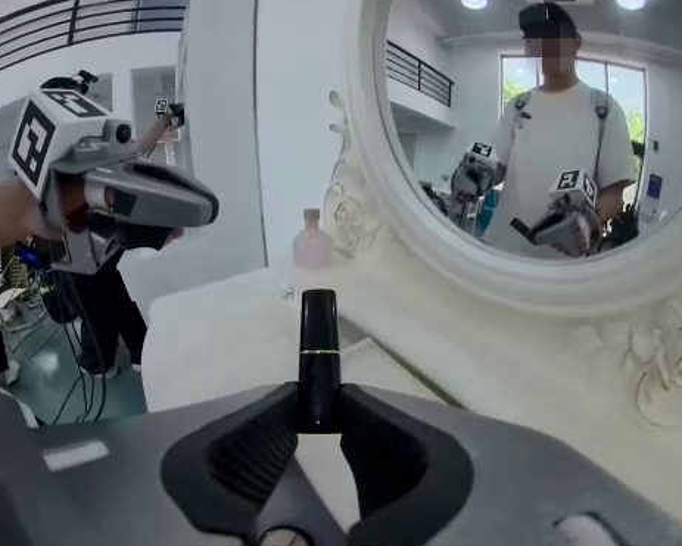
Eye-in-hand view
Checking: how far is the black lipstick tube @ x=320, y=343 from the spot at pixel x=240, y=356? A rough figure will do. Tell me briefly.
Around 272 millimetres, point to point.

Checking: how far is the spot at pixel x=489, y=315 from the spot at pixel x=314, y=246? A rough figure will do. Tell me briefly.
Around 299 millimetres, point to point.

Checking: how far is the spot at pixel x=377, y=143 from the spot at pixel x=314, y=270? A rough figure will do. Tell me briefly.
Around 241 millimetres, point to point.

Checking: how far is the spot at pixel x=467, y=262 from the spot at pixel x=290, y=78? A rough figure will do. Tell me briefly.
Around 625 millimetres, point to point.

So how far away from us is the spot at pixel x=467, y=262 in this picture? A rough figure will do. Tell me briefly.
I'd say 257 millimetres.

